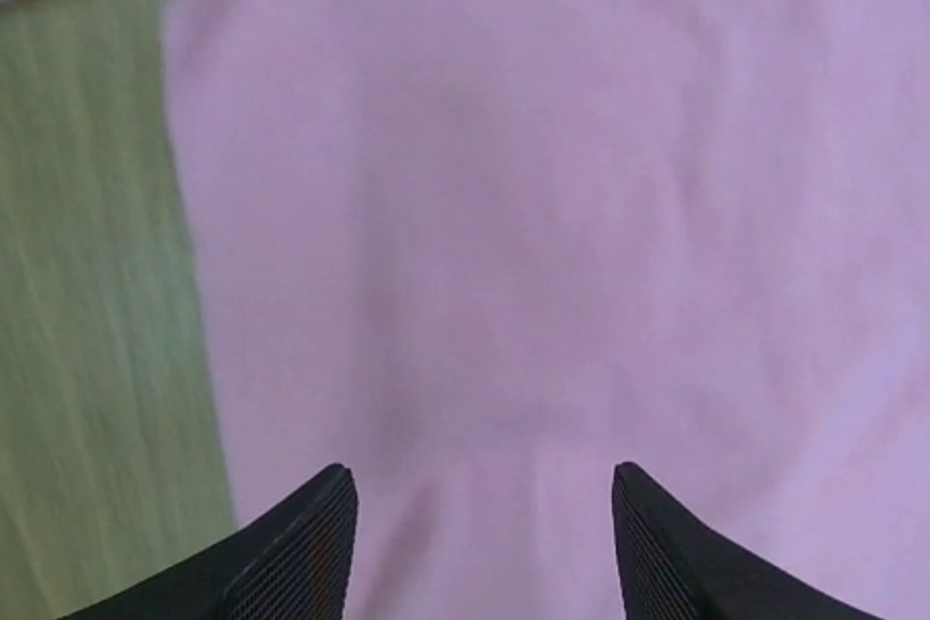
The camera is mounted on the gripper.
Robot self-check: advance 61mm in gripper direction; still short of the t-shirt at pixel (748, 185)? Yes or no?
Yes
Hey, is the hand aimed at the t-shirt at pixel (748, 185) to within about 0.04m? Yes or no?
No
